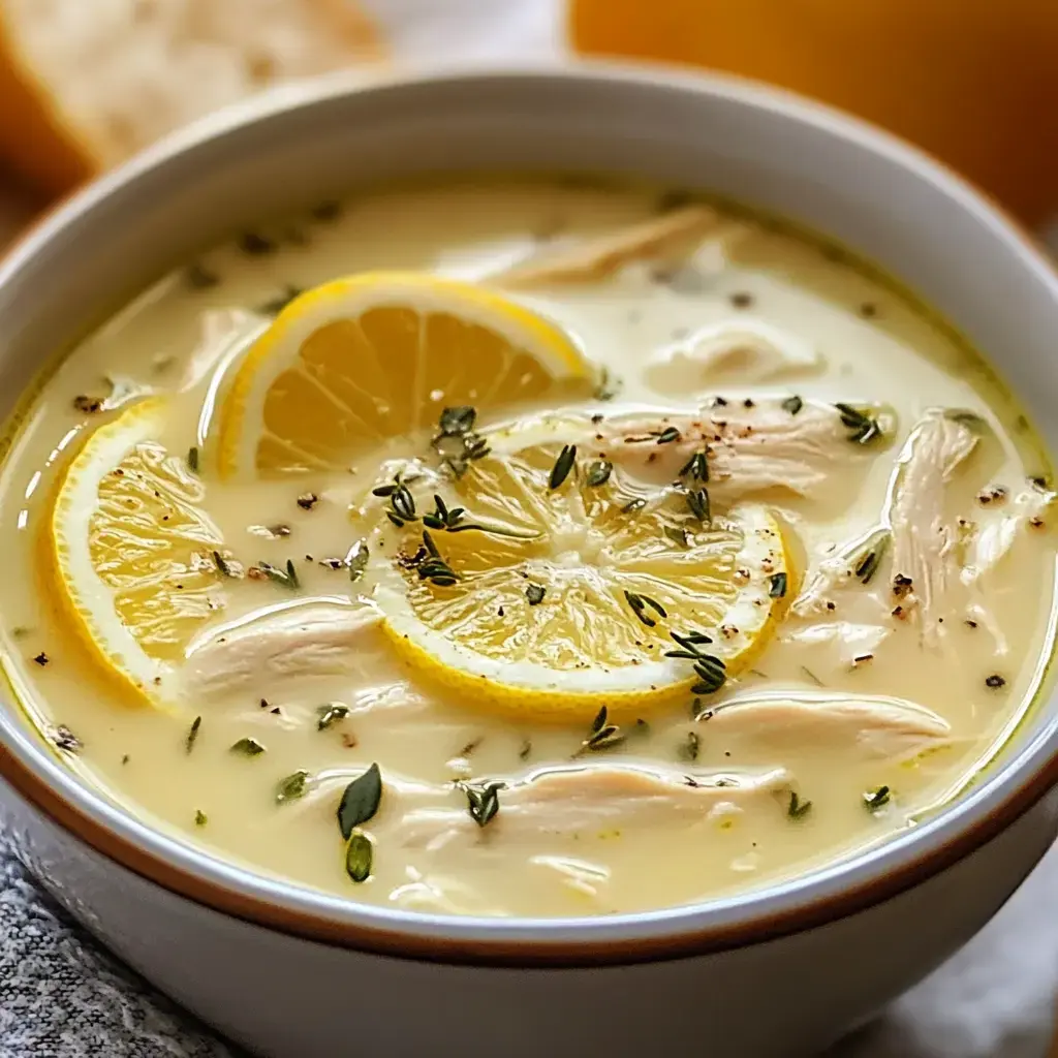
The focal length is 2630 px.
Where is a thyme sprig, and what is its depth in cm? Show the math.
Position in the image: (460, 525)
Opposite edges: (424, 515), (537, 537)
Apparent size = sqrt((537 - 424)^2 + (537 - 515)^2) = 115 px
Actual size ≈ 1.6 cm
Distance from the camera = focal length * actual size / apparent size = 2630 * 1.6 / 115 = 36.6 cm
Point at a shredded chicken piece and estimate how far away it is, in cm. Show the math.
Position in the image: (590, 803)
Opposite edges: (400, 826), (790, 778)
Apparent size = sqrt((790 - 400)^2 + (826 - 778)^2) = 393 px
Actual size ≈ 5.1 cm
Distance from the camera = focal length * actual size / apparent size = 2630 * 5.1 / 393 = 34.1 cm
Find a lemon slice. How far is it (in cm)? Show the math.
Position in the image: (571, 581)
Opposite edges: (378, 568), (784, 603)
Apparent size = sqrt((784 - 378)^2 + (603 - 568)^2) = 408 px
Actual size ≈ 5.6 cm
Distance from the camera = focal length * actual size / apparent size = 2630 * 5.6 / 408 = 36.1 cm
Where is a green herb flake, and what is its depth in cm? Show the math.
Position in the image: (360, 801)
Opposite edges: (342, 836), (378, 766)
Apparent size = sqrt((378 - 342)^2 + (836 - 766)^2) = 79 px
Actual size ≈ 1.0 cm
Distance from the camera = focal length * actual size / apparent size = 2630 * 1.0 / 79 = 33.3 cm
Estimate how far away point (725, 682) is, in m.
0.35
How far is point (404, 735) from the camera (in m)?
0.35
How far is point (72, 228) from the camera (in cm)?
40.5
